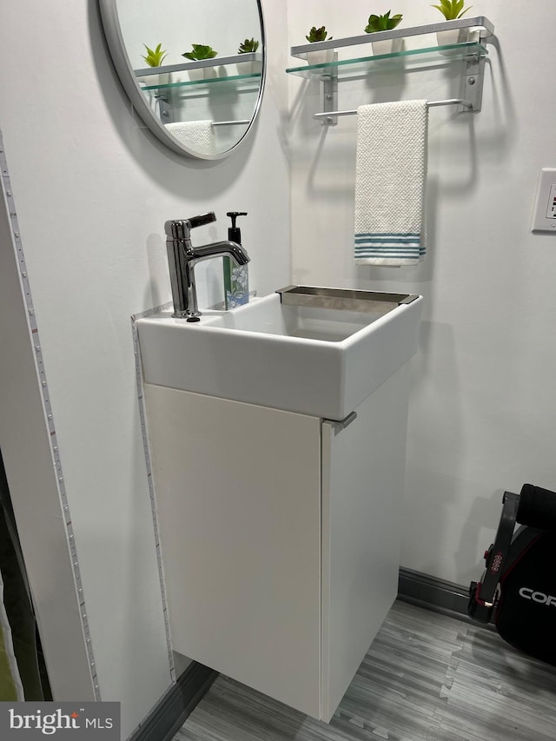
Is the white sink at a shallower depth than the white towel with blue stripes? yes
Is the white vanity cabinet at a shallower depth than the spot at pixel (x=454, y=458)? yes
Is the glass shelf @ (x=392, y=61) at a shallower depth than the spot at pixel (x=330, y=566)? no
